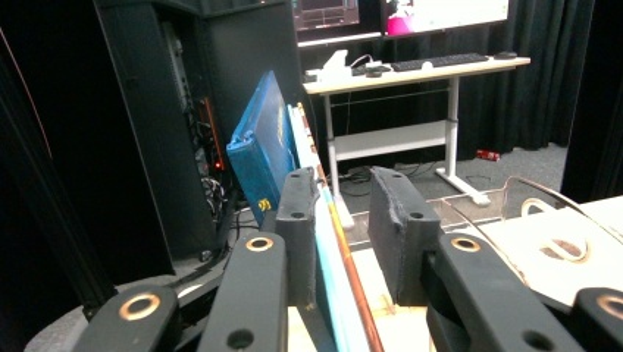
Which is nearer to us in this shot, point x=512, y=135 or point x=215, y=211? point x=215, y=211
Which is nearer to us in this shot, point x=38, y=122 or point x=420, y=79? point x=38, y=122
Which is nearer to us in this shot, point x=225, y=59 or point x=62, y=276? point x=62, y=276
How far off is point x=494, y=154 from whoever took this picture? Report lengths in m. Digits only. 2.21
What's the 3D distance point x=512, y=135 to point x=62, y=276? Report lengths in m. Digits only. 2.64
